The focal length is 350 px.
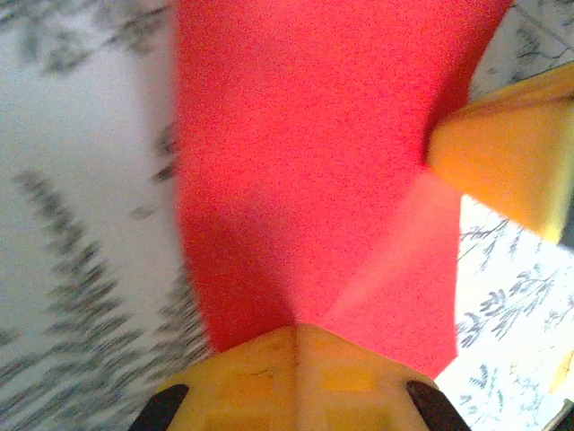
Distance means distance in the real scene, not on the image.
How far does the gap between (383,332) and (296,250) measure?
0.053m

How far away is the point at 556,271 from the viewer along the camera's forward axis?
20.1cm

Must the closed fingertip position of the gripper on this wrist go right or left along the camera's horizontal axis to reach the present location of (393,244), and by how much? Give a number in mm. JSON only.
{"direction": "right", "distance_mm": 30}

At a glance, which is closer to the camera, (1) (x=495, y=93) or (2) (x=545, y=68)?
(1) (x=495, y=93)

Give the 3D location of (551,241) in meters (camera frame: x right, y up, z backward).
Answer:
(0.062, -0.006, -0.083)

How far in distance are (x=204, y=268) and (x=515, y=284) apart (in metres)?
0.164

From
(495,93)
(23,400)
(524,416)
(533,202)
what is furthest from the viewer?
(524,416)

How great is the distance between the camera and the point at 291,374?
0.217 feet

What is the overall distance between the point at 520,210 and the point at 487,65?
5.5 centimetres

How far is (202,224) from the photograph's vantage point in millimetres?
71

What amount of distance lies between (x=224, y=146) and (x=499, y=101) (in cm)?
7.7

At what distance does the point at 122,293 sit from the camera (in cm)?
6.6

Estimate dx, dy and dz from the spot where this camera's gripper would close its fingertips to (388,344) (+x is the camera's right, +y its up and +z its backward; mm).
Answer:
(33, -10, -28)

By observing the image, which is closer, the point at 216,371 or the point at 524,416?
the point at 216,371

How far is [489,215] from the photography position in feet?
0.455

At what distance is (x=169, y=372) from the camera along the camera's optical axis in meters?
0.076

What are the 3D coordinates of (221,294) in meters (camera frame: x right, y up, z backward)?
(-0.015, -0.018, -0.078)

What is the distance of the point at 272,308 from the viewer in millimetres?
87

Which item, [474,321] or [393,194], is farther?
[474,321]

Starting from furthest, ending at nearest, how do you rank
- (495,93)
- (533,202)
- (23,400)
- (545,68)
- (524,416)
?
1. (524,416)
2. (545,68)
3. (495,93)
4. (533,202)
5. (23,400)

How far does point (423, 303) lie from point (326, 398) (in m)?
0.081

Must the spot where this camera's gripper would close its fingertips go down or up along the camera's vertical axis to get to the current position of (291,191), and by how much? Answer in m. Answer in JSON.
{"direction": "up", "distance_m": 0.040}

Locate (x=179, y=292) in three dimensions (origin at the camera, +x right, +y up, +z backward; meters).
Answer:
(-0.023, -0.016, -0.073)

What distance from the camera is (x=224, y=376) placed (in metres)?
0.068

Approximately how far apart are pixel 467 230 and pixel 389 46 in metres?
0.078

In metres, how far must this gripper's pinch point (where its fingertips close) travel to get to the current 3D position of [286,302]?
0.013

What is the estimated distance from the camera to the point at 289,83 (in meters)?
0.073
